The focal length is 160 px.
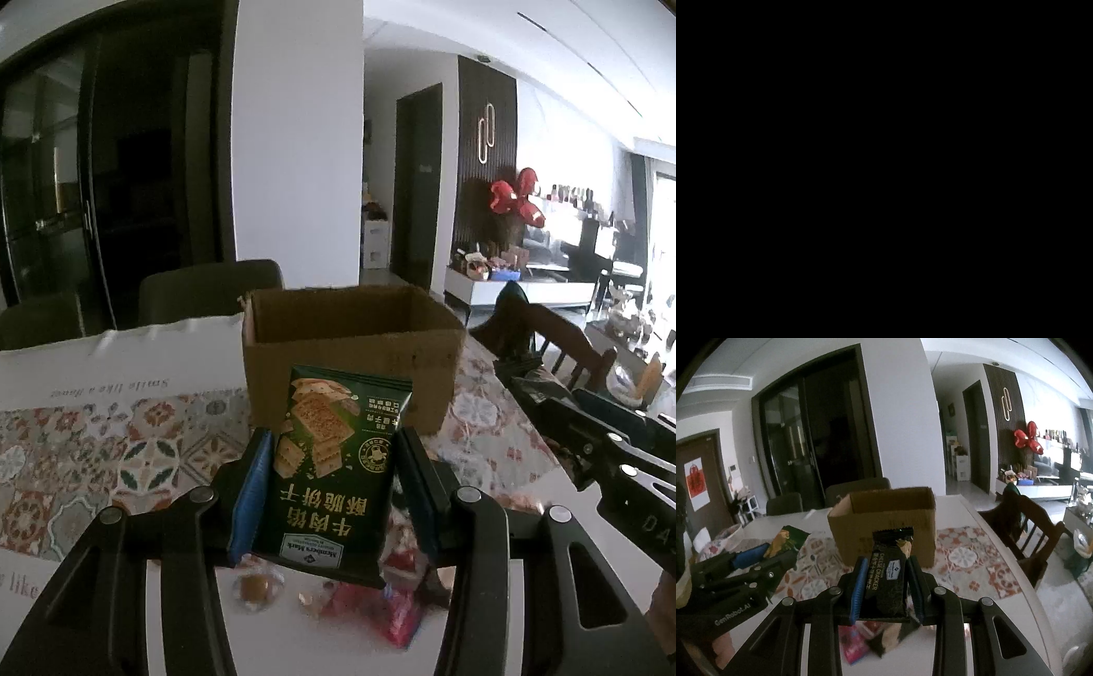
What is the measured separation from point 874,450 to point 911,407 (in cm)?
52.2

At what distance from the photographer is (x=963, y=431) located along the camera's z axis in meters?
2.973

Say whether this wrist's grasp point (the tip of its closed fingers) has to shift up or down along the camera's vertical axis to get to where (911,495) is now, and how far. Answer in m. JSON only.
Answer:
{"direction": "up", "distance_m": 0.094}

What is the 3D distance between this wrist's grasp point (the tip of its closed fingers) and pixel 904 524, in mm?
179

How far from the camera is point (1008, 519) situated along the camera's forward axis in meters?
0.549

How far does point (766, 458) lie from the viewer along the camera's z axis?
5.050 ft

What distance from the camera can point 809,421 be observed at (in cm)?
139.0

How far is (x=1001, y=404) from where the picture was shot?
1.472 metres

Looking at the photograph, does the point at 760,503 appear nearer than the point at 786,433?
No

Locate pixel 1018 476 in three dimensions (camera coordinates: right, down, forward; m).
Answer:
(1.851, -0.579, 1.658)

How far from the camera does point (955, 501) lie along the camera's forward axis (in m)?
0.658

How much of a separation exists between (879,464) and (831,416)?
796mm

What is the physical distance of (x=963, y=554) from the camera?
14.45 inches

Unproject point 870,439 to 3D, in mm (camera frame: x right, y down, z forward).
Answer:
(-152, -702, 1324)

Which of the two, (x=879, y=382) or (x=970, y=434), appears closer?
(x=879, y=382)

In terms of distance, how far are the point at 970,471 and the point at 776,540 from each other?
3.739 meters

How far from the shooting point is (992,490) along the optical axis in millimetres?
2258

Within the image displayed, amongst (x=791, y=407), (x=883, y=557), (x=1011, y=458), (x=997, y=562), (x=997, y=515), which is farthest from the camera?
(x=1011, y=458)

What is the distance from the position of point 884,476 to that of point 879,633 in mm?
1387

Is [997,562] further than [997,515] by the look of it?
No

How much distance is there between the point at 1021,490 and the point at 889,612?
249.8 centimetres

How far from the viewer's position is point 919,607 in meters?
0.068

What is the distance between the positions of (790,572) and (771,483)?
6.182ft

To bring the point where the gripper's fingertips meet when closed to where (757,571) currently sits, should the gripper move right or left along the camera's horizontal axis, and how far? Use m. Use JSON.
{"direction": "left", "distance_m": 0.098}

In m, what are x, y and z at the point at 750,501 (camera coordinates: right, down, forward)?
(-1.869, -0.220, 1.616)

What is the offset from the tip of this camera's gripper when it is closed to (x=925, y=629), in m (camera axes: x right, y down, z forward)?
(0.064, 0.153, 0.088)

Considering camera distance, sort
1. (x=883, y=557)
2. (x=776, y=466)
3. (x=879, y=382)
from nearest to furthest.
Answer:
(x=883, y=557) < (x=879, y=382) < (x=776, y=466)
